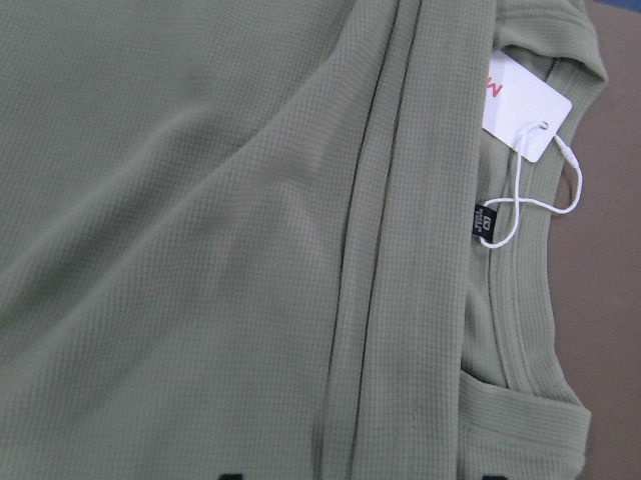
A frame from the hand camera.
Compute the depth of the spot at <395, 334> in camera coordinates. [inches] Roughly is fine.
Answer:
7
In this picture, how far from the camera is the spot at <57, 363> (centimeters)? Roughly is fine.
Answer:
16
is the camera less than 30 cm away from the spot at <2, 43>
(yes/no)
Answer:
yes
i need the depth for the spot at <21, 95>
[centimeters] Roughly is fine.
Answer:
19
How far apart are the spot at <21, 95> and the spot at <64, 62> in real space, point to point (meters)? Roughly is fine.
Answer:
0.02
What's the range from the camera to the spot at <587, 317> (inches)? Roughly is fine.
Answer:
8
